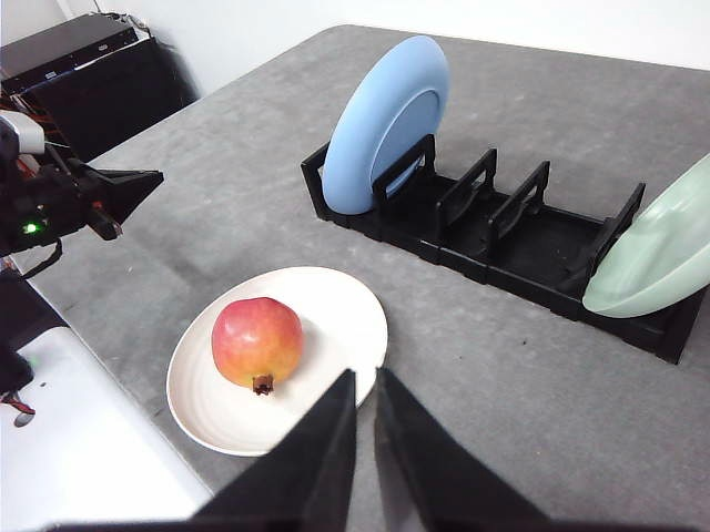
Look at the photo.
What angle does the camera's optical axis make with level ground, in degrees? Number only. 43
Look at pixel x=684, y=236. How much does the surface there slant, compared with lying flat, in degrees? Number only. 54
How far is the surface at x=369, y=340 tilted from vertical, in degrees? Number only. 63
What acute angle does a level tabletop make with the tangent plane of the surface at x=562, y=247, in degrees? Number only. 1
